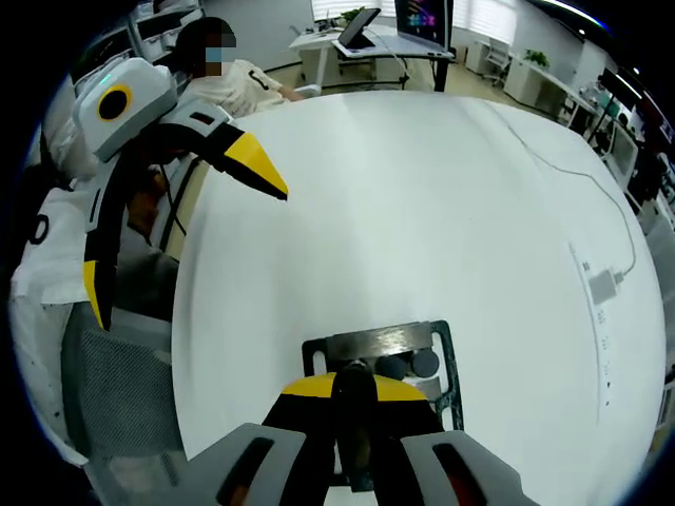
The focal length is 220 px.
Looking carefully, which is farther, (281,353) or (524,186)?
(524,186)

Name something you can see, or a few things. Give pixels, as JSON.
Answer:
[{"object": "end stopper", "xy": [352, 383]}]

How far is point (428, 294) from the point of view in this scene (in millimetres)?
211

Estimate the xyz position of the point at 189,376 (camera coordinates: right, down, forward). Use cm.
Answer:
(-18.5, 12.7, 19.1)

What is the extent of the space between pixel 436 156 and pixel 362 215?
0.161m

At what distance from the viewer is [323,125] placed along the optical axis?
340mm

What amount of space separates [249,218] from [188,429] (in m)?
0.285

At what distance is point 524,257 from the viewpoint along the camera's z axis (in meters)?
0.215

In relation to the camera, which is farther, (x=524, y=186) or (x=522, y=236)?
(x=524, y=186)

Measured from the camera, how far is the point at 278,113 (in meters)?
0.385

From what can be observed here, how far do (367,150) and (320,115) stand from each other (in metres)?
0.157

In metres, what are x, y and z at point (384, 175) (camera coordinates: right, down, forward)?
(0.049, -0.123, 0.276)

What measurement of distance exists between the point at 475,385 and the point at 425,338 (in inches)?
3.58

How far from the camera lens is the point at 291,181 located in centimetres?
28.6

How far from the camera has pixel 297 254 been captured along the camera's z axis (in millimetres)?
240

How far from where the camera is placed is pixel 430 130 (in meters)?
0.318

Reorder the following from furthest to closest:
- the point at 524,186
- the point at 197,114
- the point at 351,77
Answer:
1. the point at 351,77
2. the point at 524,186
3. the point at 197,114

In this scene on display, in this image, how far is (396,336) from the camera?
156 mm
